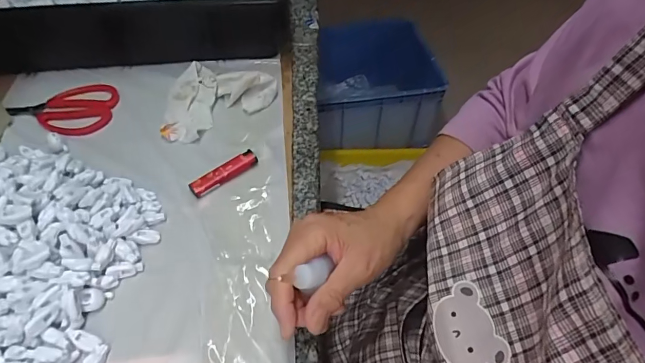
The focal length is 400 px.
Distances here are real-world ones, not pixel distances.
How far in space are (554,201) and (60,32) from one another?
602 mm

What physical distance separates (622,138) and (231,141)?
1.190ft

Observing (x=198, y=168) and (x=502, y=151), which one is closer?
(x=502, y=151)

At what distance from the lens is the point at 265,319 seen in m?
0.33

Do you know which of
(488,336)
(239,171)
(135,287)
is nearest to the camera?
(488,336)

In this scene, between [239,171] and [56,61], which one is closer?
[239,171]

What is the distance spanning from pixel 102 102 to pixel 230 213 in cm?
25.0

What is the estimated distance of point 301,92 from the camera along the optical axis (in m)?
0.54

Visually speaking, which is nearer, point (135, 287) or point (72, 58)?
point (135, 287)

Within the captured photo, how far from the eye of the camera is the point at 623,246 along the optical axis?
0.626 feet

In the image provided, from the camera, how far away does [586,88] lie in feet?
0.76

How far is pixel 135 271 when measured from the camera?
360mm

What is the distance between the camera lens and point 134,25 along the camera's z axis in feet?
1.70

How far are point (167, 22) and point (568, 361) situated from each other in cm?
52.8

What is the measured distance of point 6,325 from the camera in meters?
0.32

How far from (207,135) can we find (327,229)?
0.787 feet

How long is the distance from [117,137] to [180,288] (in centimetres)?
21.6

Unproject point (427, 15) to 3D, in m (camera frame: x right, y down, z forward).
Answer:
(0.352, -0.559, 1.357)

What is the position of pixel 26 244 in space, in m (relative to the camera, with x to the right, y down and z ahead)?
(-0.245, 0.052, 0.334)

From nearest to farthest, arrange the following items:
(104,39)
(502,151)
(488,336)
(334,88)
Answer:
(488,336)
(502,151)
(104,39)
(334,88)

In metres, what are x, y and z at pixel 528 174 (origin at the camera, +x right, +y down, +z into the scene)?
(0.125, -0.004, 0.246)

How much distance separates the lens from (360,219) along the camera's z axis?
0.31 metres

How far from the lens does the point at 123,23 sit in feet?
1.69
